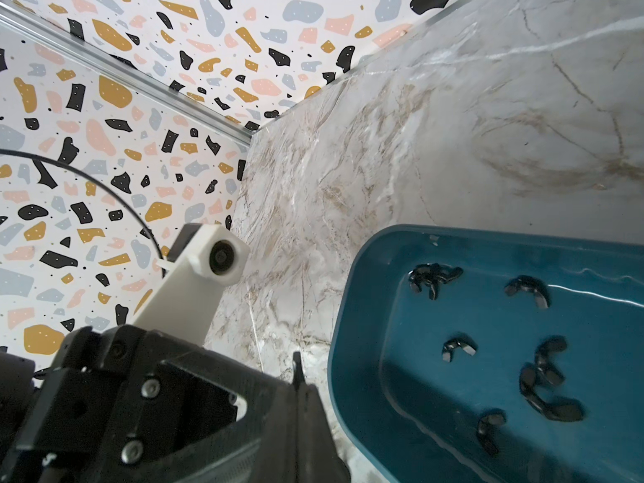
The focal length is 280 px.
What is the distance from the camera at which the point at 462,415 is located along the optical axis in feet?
0.747

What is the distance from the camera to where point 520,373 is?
8.21 inches

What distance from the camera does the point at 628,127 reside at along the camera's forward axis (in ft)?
0.659

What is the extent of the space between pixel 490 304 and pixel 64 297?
72.6 centimetres

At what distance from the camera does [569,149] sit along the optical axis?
0.222m

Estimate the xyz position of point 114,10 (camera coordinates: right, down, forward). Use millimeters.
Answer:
(-349, -362, 440)

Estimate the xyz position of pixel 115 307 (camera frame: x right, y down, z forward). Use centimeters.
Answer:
(-46.1, 13.6, 59.0)

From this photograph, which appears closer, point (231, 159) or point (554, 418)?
point (554, 418)

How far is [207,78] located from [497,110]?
0.546 metres

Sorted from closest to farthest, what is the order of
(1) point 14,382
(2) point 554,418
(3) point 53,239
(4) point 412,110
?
(1) point 14,382 → (2) point 554,418 → (4) point 412,110 → (3) point 53,239

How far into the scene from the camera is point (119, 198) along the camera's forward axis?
589mm

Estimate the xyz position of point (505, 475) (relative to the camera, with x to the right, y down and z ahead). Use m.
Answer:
(0.122, 0.147, 0.202)

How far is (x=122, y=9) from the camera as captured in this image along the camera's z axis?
1.437ft

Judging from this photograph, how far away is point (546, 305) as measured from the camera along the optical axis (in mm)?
205

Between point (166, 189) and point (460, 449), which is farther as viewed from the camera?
point (166, 189)

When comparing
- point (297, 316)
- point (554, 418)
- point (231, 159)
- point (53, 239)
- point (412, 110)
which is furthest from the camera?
point (231, 159)

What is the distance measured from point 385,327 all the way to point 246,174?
0.528 meters

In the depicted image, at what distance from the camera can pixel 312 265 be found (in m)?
0.411

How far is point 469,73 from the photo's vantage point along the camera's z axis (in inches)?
11.66

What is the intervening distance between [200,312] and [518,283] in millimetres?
222

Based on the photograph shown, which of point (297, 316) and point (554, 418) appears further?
point (297, 316)

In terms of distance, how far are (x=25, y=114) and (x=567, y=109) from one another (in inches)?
31.59

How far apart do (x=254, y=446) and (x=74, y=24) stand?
28.77 inches
